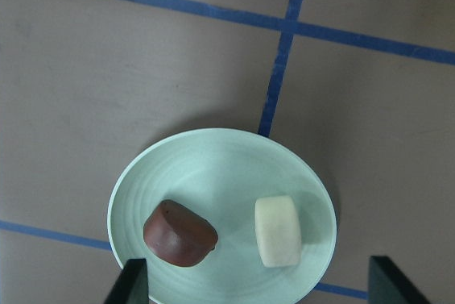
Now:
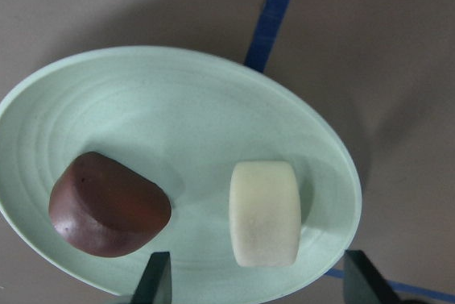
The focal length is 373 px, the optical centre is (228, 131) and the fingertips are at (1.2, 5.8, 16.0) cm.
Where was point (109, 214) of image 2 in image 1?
[184, 230]
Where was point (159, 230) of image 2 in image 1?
[212, 247]
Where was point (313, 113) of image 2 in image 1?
[300, 160]
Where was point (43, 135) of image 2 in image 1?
[140, 191]
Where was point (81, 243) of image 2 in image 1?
[165, 253]
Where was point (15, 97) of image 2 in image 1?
[134, 164]
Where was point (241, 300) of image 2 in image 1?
out of view
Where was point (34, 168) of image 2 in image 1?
[131, 214]
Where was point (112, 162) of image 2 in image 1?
[180, 205]
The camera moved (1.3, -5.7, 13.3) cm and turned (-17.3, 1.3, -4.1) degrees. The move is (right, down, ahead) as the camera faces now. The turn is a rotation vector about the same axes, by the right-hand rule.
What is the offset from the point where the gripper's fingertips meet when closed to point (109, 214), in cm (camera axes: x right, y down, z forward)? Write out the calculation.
In image 1: (184, 230)
Lens distortion: small
Corrected for the turn = (184, 230) rotated by (17.3, -1.3, 4.1) degrees = (174, 112)
Disparity in y = 112 - 214 = -102 px
Pixels from centre = 112 - 131 = -19 px
Depth = (focal length * move down - pixels from centre * move ahead) / disparity = (373 * (-5.7) - (-19) * 13.3) / (-102) = (-2126.1 - (-252.7)) / (-102) = -1873.4 / (-102) = 18.4 cm
Right of the camera = (x - centre x) * depth / focal length = (109 - 228) * 18.4 / 373 = -5.9 cm
Down from the camera = (y - centre y) * depth / focal length = (214 - 131) * 18.4 / 373 = 4.1 cm
Offset = (right, down, depth) - fingertips = (-5.9, 4.1, 18.4) - (1.2, 5.8, 16.0) = (-7.1, -1.7, 2.4) cm
Between the fingers? no
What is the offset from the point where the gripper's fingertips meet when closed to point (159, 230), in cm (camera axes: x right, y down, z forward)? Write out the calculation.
In image 1: (212, 247)
Lens distortion: small
Corrected for the turn = (212, 247) rotated by (17.3, -1.3, 4.1) degrees = (200, 129)
Disparity in y = 129 - 230 = -101 px
Pixels from centre = 129 - 131 = -2 px
Depth = (focal length * move down - pixels from centre * move ahead) / disparity = (373 * (-5.7) - (-2) * 13.3) / (-101) = (-2126.1 - (-26.6)) / (-101) = -2099.5 / (-101) = 20.8 cm
Right of the camera = (x - centre x) * depth / focal length = (159 - 228) * 20.8 / 373 = -3.8 cm
Down from the camera = (y - centre y) * depth / focal length = (230 - 131) * 20.8 / 373 = 5.5 cm
Offset = (right, down, depth) - fingertips = (-3.8, 5.5, 20.8) - (1.2, 5.8, 16.0) = (-5.0, -0.3, 4.8) cm
Between the fingers? no
